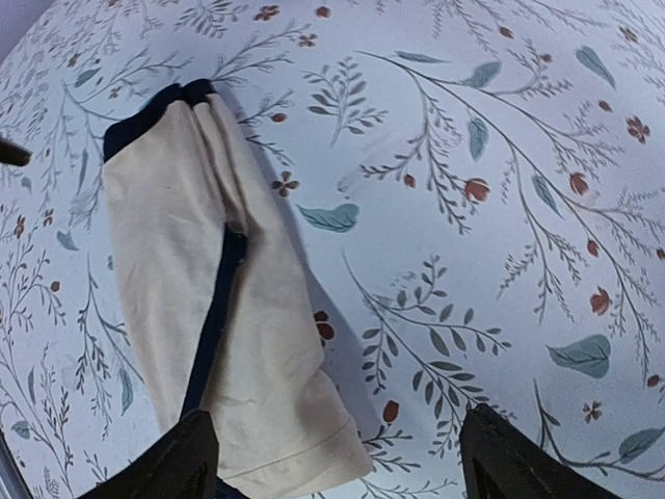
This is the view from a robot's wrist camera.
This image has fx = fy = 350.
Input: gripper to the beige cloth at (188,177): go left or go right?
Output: I'm going with left.
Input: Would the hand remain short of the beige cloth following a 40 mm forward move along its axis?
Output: Yes
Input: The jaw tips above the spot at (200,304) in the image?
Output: No.
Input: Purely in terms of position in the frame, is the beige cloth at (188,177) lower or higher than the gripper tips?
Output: The beige cloth at (188,177) is higher in the frame.
